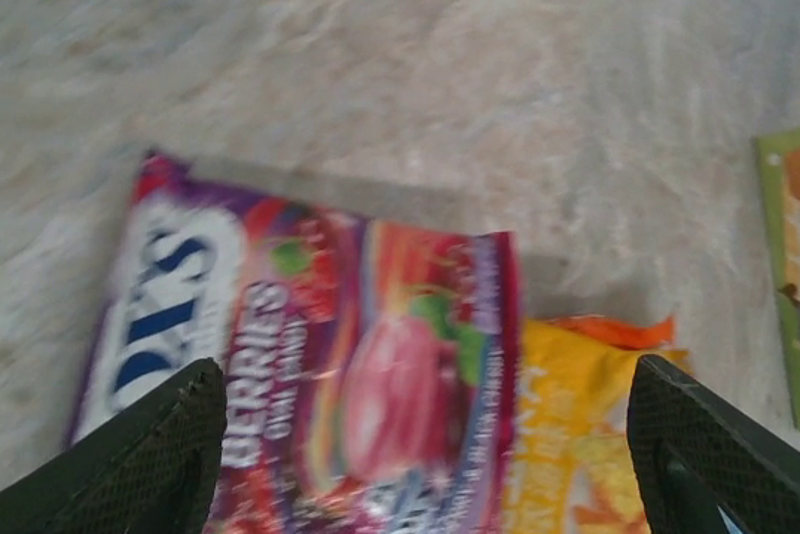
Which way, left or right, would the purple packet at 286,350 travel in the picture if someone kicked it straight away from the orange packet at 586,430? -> left
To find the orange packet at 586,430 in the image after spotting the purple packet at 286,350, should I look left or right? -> right
